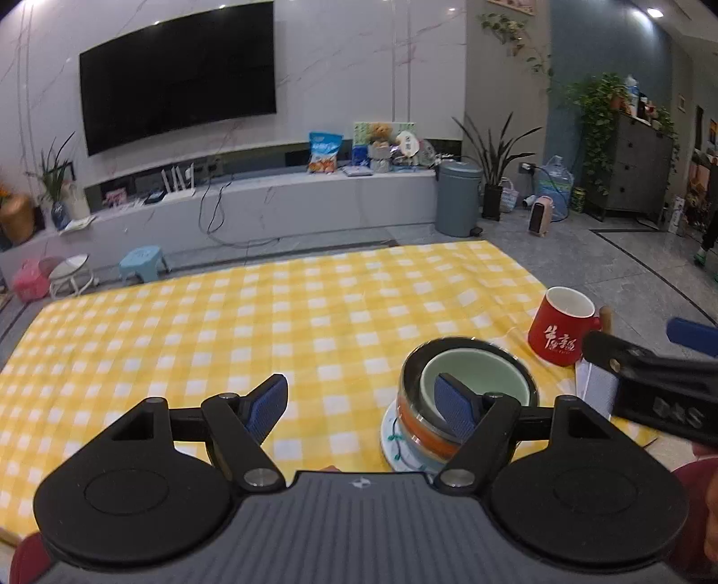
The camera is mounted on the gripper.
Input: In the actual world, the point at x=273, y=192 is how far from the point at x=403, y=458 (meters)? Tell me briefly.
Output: The distance separating the point at x=273, y=192 and the point at x=403, y=458 is roughly 1.61 m.
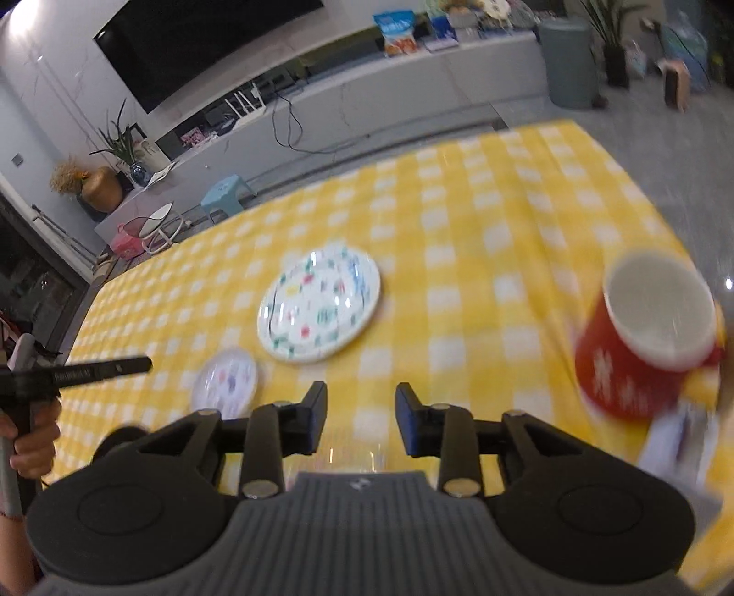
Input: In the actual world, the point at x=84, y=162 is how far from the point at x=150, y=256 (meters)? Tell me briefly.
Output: The distance separating the point at x=84, y=162 and the point at x=150, y=256 is roughly 1.12 m.
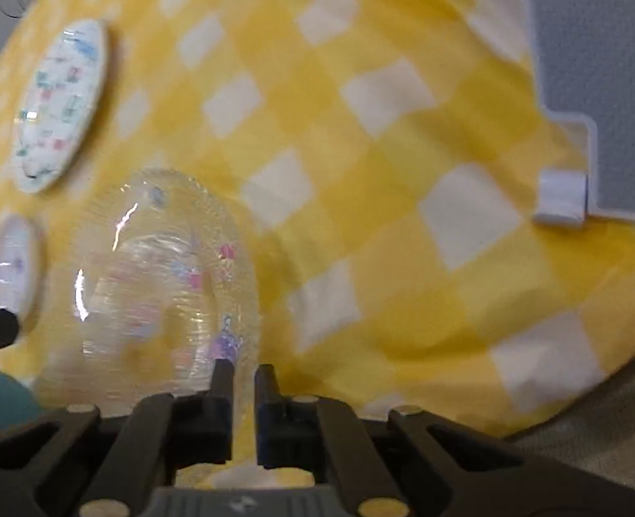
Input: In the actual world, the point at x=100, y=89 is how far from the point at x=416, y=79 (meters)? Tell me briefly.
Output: The distance separating the point at x=100, y=89 and the point at x=416, y=79 is roughly 0.22 m.
